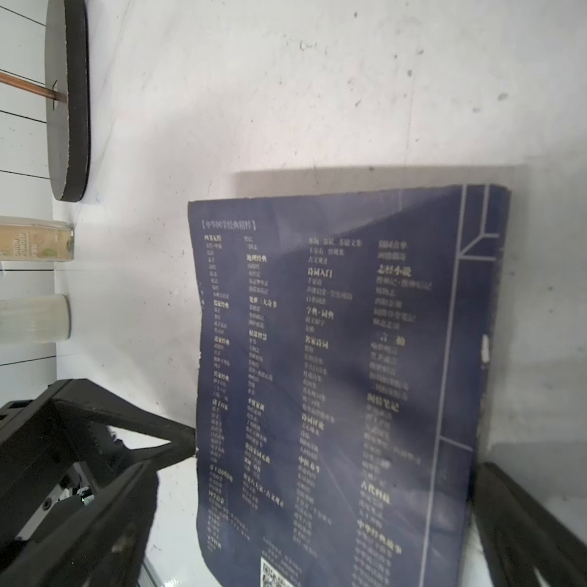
(1) How far back from the lens is the barcode? Answer in a sentence.
Solution: The barcode has a depth from the camera of 13.7 cm.
(2) I'm trying to aim at the barcode — tell me the sideways and up/down shift. Answer in a sentence.
Solution: The gripper is lined up with the barcode once it moves 2.0 cm to the left and 6.9 cm down.
